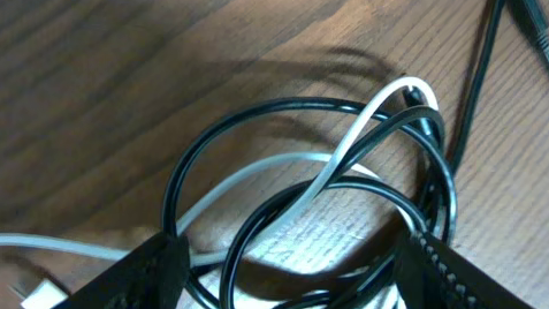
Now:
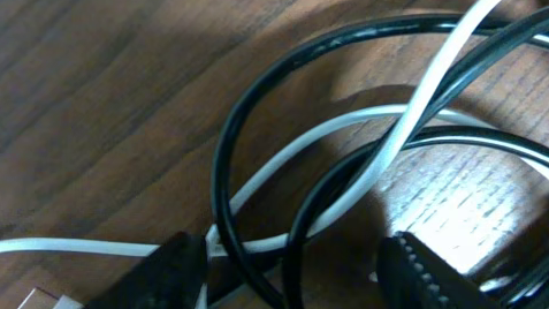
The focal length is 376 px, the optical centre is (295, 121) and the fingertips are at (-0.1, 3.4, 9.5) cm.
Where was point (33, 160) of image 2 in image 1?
[16, 178]
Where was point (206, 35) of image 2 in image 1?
[167, 95]
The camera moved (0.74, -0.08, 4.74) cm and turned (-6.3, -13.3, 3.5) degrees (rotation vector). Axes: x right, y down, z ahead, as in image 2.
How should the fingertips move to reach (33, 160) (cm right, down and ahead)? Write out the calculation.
Same point in image 1: (16, 178)
Lens distortion: small
Corrected for the turn = (16, 178) rotated by (6.3, 13.3, -3.5) degrees = (138, 144)
Disparity in x = 138 - 33 = 105 px
Pixels from centre = 138 - 295 = -157 px
Depth = (focal length * move right - pixels from centre * move ahead) / disparity = (376 * 0.74 - (-157) * 4.74) / 105 = (278.24 - (-744.18)) / 105 = 1022.42 / 105 = 9.7 cm
Right of the camera = (x - centre x) * depth / focal length = (33 - 295) * 9.7 / 376 = -6.8 cm
Down from the camera = (y - centre y) * depth / focal length = (160 - 121) * 9.7 / 376 = 1.0 cm
From the fingertips = (right, down, depth) - fingertips = (-6.8, 1.0, 9.7) - (-0.1, 3.4, 9.5) = (-6.7, -2.4, 0.2) cm
If I closed now, would that point be between the fingertips? no
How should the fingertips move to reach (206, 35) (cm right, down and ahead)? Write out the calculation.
Same point in image 1: (167, 95)
Lens distortion: small
Corrected for the turn = (167, 95) rotated by (6.3, 13.3, -3.5) degrees = (255, 60)
Disparity in x = 255 - 206 = 49 px
Pixels from centre = 255 - 295 = -40 px
Depth = (focal length * move right - pixels from centre * move ahead) / disparity = (376 * 0.74 - (-40) * 4.74) / 49 = (278.24 - (-189.6)) / 49 = 467.84 / 49 = 9.5 cm
Right of the camera = (x - centre x) * depth / focal length = (206 - 295) * 9.5 / 376 = -2.2 cm
Down from the camera = (y - centre y) * depth / focal length = (35 - 121) * 9.5 / 376 = -2.2 cm
From the fingertips = (right, down, depth) - fingertips = (-2.2, -2.2, 9.5) - (-0.1, 3.4, 9.5) = (-2.1, -5.6, 0.0) cm
If I closed now, would that point be between the fingertips? no
